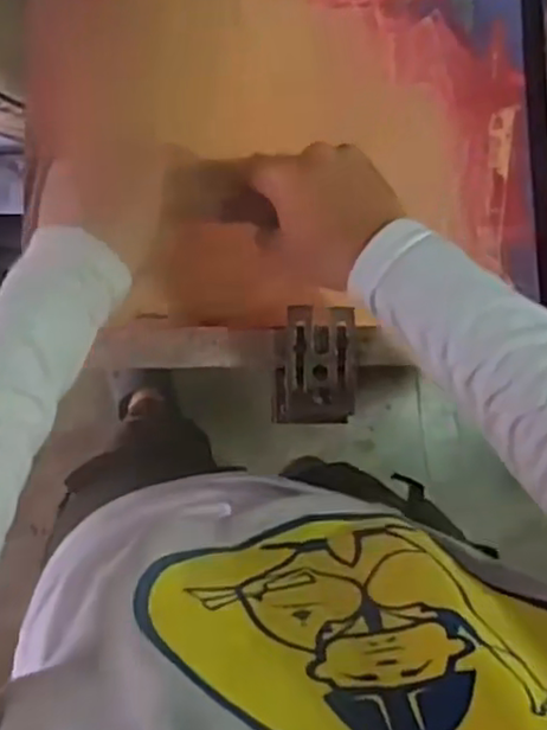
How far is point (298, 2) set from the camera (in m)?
0.613

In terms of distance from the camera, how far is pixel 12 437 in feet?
1.324

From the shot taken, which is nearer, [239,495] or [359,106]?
[239,495]

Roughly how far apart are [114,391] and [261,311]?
95.3 centimetres

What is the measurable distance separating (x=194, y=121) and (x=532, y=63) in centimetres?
28.8

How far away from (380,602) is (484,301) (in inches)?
6.64

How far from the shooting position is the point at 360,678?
30.9cm

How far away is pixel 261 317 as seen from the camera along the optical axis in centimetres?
57.5

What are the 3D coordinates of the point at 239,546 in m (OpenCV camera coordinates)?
(-0.020, 0.101, 0.438)

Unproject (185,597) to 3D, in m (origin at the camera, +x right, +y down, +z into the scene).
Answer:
(-0.042, 0.106, 0.358)

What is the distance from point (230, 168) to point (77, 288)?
0.138 meters

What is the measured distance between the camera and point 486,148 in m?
0.618

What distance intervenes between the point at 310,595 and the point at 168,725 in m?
0.137

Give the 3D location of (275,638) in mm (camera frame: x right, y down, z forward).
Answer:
(0, 116, 337)

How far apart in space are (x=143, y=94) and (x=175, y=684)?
468mm

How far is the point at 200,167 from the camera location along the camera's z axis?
0.498 metres

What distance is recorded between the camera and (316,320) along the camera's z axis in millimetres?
567

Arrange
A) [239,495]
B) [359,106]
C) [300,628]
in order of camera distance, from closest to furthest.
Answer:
[300,628] < [239,495] < [359,106]

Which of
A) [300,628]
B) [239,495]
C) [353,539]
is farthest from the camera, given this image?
[239,495]

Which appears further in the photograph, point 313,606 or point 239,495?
point 239,495

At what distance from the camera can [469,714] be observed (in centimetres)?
27.5

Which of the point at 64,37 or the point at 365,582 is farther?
the point at 64,37

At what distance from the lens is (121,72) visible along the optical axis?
0.589 meters
